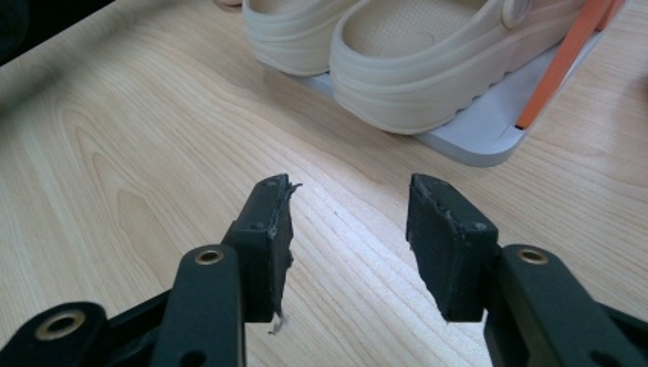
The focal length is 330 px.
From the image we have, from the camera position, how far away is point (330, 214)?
8.05 inches

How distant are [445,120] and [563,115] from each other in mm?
78

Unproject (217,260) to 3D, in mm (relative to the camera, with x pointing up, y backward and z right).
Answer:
(-16, -69, -22)

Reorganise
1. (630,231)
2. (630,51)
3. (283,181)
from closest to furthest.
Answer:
(283,181)
(630,231)
(630,51)

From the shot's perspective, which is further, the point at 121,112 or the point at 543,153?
the point at 121,112

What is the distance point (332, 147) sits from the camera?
9.20 inches

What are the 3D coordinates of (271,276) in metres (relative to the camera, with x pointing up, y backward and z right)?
(-0.021, -0.075, -0.012)

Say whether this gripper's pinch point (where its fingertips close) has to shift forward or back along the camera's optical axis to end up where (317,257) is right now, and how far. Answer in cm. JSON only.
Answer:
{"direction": "forward", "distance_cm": 7.9}

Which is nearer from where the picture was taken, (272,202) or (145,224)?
(272,202)

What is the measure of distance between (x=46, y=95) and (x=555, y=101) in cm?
46.5

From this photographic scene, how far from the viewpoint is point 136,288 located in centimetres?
20.3

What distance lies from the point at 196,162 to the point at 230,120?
45 millimetres

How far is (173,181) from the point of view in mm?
246

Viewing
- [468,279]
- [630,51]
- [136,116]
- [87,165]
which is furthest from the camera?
[136,116]

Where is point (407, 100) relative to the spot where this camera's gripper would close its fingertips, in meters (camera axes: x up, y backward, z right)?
(0.053, -0.073, 0.038)

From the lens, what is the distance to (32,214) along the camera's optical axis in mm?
256

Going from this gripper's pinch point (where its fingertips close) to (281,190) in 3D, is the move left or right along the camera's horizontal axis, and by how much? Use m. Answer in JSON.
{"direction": "left", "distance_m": 0.021}

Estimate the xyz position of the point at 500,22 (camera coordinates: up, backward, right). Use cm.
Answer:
(8.9, -18.3, 9.8)

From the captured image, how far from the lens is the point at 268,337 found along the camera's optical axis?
172 mm

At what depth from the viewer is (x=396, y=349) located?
158 mm

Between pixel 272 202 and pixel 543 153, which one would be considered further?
pixel 543 153

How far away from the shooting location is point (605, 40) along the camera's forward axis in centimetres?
23.9

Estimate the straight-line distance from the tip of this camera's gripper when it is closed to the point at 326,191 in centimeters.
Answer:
10.2

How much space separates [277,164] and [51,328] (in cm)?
18.6

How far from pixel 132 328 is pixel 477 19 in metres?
0.200

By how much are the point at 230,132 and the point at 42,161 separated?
17.6 centimetres

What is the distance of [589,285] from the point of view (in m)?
0.157
